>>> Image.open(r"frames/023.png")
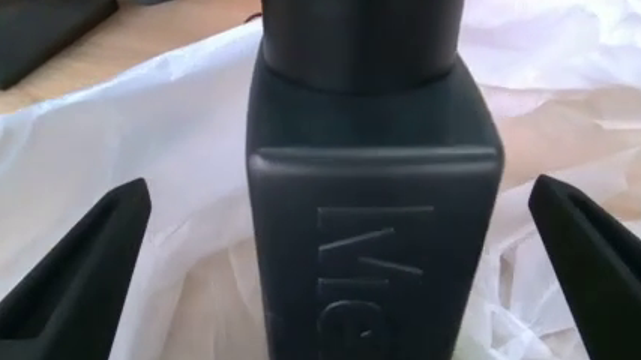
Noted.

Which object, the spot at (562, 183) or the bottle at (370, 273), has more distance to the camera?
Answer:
spot at (562, 183)
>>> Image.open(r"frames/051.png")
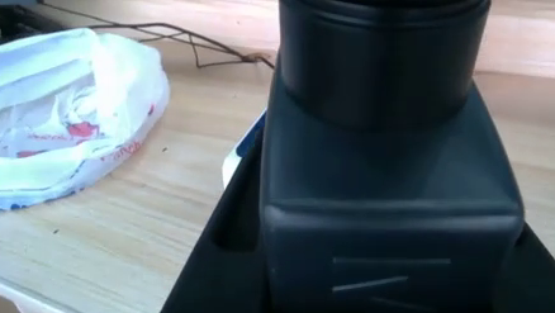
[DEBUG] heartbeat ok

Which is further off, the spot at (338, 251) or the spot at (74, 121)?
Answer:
spot at (74, 121)
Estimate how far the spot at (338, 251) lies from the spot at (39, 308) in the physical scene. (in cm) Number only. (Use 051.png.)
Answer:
33.7
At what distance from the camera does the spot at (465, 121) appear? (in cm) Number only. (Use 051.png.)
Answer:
6.9
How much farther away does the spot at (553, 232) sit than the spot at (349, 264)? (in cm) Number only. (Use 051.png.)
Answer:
24.4
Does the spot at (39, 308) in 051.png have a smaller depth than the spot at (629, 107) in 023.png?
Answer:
No
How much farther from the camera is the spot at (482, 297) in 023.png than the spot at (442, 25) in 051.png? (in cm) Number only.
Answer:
10.6
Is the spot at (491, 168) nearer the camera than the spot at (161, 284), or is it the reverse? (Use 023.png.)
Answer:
spot at (491, 168)
